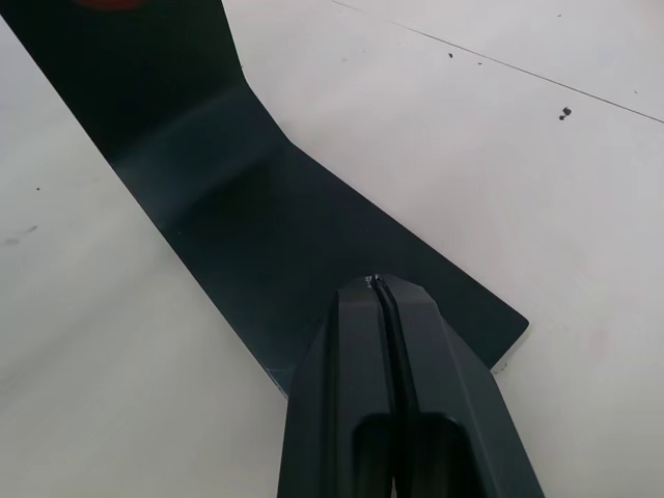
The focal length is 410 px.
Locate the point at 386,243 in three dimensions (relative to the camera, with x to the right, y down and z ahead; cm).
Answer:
(1.5, -0.1, 11.6)

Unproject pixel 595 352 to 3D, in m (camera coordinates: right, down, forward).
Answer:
(0.064, 0.026, 0.098)

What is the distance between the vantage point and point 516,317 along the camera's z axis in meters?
0.103

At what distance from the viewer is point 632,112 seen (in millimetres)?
151

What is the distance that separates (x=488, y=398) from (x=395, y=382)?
15 millimetres

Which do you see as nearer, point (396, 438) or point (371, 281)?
point (396, 438)

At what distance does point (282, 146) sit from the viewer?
0.471 ft

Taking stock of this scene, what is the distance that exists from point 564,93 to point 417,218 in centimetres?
9.1

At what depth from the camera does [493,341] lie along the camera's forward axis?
0.320ft

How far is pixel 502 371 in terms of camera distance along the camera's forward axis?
96mm

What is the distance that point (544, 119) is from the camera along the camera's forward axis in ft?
0.496

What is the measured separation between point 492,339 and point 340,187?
2.50 inches

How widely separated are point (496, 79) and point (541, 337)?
114 millimetres

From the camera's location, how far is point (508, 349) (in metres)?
0.098

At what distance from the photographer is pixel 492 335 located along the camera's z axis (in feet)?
0.324

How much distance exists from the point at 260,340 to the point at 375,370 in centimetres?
4.3

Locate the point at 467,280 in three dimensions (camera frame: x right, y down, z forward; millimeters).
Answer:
(36, 9, 109)

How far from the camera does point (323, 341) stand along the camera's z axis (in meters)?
0.071
